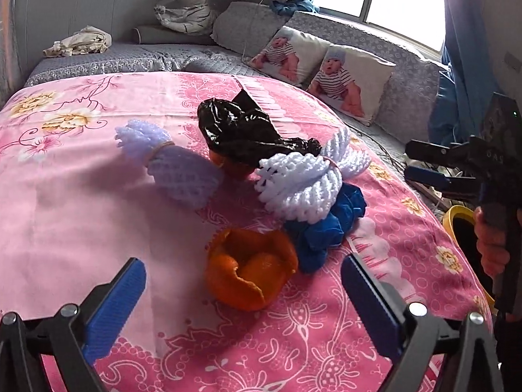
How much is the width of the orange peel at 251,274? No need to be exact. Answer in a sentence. The width across the orange peel at 251,274 works out to 6cm.
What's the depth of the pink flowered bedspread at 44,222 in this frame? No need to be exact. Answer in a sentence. The pink flowered bedspread at 44,222 appears at a camera distance of 16cm.
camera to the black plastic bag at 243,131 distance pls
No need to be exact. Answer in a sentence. Relative to the camera, the black plastic bag at 243,131 sits at a depth of 21cm.
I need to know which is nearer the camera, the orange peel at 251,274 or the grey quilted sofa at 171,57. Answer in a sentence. Of the orange peel at 251,274 and the grey quilted sofa at 171,57, the camera is closer to the orange peel.
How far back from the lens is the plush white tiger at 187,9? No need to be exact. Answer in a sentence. The camera sees the plush white tiger at 187,9 at a depth of 165cm.
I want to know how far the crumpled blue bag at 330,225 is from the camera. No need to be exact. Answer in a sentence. The distance from the camera to the crumpled blue bag at 330,225 is 18cm.
